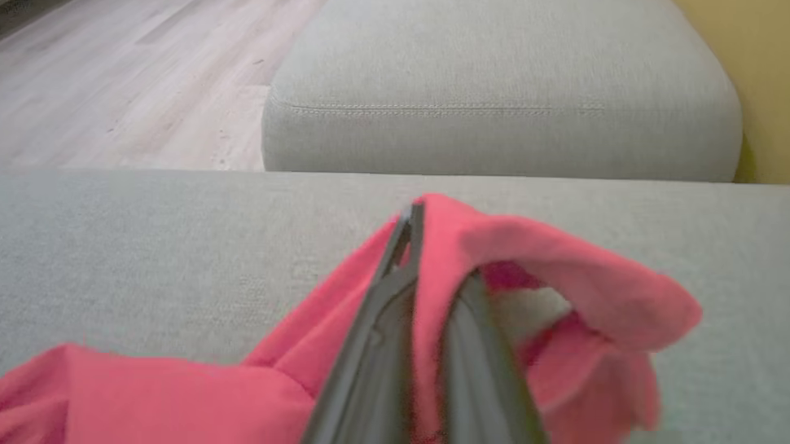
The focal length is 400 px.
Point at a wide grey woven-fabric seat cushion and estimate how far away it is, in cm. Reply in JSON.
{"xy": [499, 55], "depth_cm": 45.4}
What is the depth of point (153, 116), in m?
1.097
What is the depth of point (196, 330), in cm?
21.0
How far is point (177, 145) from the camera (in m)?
0.995
